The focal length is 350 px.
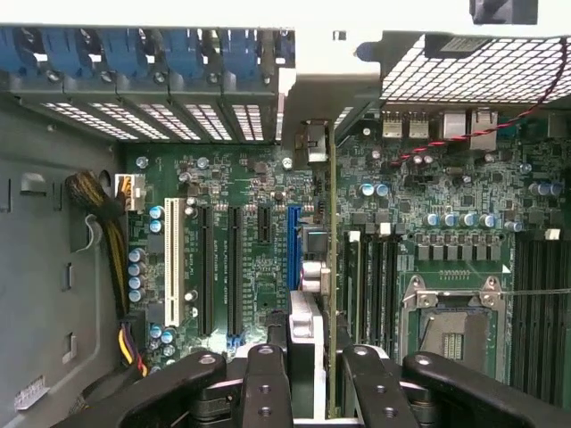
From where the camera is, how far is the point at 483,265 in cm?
25.1

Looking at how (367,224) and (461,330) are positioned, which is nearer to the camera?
(367,224)

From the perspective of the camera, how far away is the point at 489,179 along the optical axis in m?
0.249

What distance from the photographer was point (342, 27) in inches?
3.70

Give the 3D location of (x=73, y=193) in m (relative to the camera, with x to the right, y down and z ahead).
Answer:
(-0.104, -0.013, 0.172)

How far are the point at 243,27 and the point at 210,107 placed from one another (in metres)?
0.063

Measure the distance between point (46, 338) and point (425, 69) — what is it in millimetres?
222

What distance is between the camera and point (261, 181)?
24.4 cm

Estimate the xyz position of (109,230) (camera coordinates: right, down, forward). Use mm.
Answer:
(-110, 8, 220)

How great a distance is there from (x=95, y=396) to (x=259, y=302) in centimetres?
10.9

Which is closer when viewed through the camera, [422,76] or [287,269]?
[422,76]

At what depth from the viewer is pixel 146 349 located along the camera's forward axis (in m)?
0.241

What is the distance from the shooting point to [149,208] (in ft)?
0.796

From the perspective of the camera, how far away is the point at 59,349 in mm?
179

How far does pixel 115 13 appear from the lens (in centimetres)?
9.2

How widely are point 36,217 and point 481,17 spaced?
0.620 feet

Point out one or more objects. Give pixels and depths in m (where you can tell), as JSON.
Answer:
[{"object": "gpu", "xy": [333, 249]}, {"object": "empty CPU socket", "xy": [455, 326], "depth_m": 0.249}]
